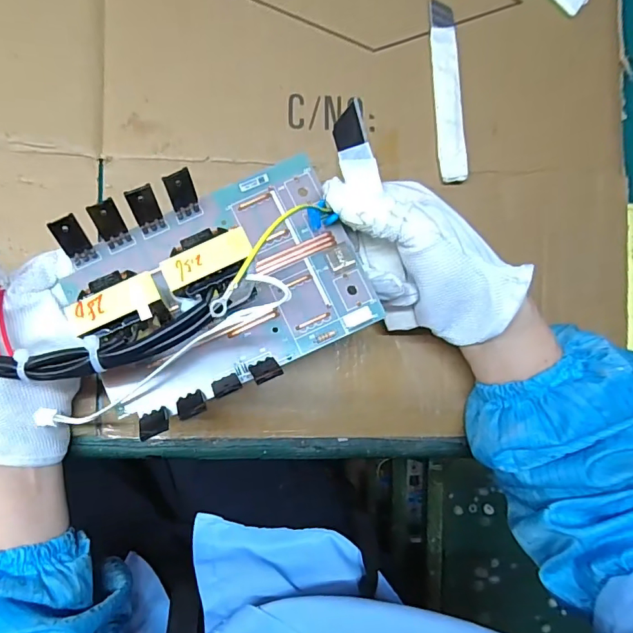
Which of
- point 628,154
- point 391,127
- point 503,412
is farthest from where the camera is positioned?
point 628,154

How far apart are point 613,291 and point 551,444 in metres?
0.165

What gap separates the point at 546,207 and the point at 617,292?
86mm

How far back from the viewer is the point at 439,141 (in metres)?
0.388

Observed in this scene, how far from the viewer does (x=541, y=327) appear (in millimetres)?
317

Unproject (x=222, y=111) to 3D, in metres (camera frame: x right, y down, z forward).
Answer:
(-0.073, -0.147, 0.360)

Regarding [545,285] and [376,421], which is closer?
[376,421]

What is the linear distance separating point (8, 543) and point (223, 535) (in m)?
0.188

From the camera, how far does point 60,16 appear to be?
343 millimetres

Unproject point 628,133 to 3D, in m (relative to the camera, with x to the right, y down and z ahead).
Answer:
(0.239, -0.138, 0.435)

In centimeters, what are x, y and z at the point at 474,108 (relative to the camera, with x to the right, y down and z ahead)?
(11.3, -15.1, 40.0)

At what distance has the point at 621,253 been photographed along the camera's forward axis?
1.362ft

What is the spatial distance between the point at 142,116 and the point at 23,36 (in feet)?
0.325

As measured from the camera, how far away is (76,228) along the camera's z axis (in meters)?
0.249

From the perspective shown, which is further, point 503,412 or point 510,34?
point 510,34

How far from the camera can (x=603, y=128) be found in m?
0.427

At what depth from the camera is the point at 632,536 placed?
0.323 m

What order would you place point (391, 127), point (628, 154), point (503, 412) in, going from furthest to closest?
point (628, 154)
point (391, 127)
point (503, 412)

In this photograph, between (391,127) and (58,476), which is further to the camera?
(391,127)

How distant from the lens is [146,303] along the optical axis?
211mm

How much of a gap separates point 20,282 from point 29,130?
0.424ft

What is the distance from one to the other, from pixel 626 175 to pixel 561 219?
7.1cm

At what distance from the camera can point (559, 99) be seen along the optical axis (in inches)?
16.56
